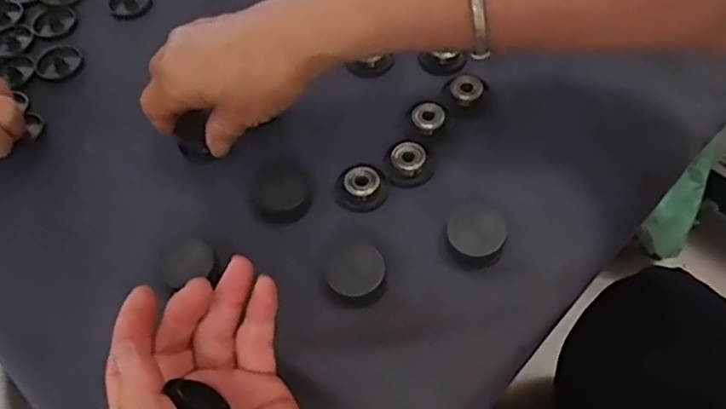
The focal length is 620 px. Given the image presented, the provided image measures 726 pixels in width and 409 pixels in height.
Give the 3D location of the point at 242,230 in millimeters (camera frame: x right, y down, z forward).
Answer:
(-73, 16, 374)

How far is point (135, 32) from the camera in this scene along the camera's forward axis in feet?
1.585

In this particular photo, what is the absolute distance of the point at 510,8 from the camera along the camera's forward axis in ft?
0.957

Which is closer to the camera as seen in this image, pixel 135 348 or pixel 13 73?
pixel 135 348

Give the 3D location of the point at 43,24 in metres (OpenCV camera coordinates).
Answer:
(-0.251, -0.142, 0.487)

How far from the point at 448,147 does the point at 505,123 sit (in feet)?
0.144

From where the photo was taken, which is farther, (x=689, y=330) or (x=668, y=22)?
(x=689, y=330)

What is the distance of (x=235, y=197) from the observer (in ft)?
1.262

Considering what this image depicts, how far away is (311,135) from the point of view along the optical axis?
15.92 inches

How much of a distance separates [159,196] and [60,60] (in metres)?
0.156

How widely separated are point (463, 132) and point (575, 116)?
0.075 meters

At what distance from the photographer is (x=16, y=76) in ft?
1.514

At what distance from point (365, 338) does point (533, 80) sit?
0.700 feet

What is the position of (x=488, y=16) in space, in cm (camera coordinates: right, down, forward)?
(6.0, -9.0, 29.8)

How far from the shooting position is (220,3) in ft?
1.621

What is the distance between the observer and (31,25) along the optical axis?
0.488 metres

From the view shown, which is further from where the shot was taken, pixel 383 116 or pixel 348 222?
pixel 383 116

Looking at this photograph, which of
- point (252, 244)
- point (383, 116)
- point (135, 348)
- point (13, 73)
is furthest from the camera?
point (13, 73)

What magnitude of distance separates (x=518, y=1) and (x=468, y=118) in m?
0.128

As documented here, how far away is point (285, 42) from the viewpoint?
0.315 metres

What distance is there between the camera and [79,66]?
467 mm

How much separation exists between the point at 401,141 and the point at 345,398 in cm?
16.5

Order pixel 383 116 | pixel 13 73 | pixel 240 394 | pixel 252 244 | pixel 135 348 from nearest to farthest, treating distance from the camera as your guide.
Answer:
pixel 135 348
pixel 240 394
pixel 252 244
pixel 383 116
pixel 13 73
